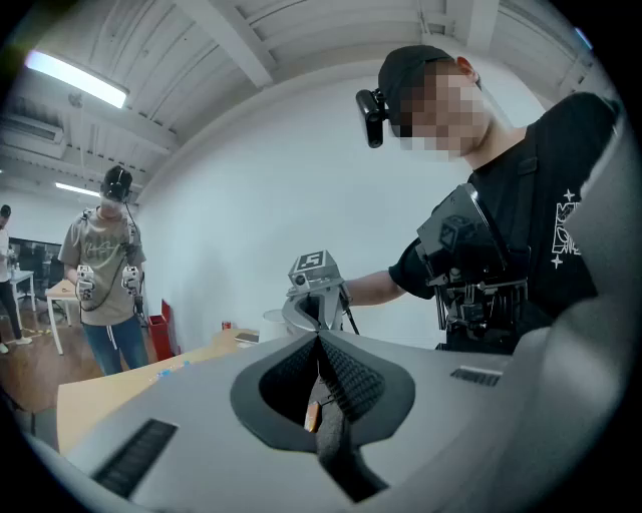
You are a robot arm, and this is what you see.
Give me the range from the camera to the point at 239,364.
around 6.5cm
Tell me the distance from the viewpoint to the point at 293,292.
around 24.9cm
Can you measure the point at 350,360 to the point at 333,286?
around 16.5cm
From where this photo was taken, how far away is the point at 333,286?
around 23.5cm
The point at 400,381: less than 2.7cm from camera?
no
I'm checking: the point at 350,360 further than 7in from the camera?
no
